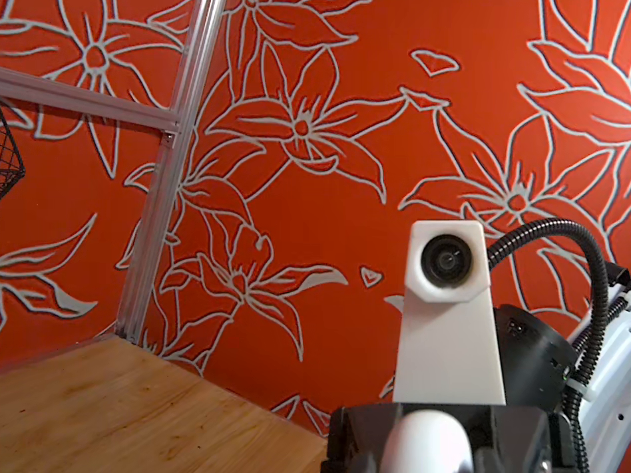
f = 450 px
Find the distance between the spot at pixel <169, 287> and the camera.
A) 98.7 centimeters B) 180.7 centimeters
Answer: A
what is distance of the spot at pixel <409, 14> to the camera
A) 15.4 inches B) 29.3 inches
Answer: B
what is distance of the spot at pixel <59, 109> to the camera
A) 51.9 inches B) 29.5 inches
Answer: B
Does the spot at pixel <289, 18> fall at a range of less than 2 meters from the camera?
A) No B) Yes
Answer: B
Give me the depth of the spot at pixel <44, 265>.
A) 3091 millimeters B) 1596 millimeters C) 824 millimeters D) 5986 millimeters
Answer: C
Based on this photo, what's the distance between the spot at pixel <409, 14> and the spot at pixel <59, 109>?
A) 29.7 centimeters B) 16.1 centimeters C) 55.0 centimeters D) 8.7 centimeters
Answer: C
